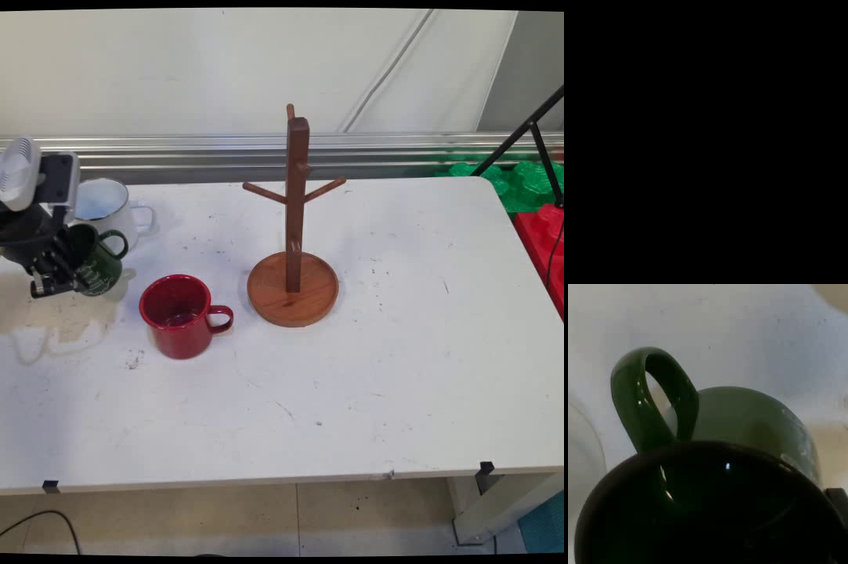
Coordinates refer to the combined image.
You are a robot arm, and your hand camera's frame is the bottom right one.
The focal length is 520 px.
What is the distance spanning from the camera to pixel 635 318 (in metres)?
0.287

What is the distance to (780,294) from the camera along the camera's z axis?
0.269 meters

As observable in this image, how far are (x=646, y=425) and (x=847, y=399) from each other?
143 millimetres

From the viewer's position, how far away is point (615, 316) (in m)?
0.290

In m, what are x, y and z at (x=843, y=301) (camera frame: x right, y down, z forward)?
(0.069, -0.062, 0.262)

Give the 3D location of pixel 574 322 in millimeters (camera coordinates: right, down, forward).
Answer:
(-75, -57, 296)

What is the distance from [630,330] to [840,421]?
124 millimetres

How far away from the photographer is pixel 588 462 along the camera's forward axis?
28.0 centimetres

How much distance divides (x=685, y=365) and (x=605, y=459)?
7.1 cm

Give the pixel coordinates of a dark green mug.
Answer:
(704, 541)

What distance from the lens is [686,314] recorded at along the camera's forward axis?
0.920 ft

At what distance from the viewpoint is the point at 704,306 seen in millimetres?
278

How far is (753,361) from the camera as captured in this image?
274mm

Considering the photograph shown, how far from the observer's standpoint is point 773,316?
0.270 metres

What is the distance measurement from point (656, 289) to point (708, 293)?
0.094 feet
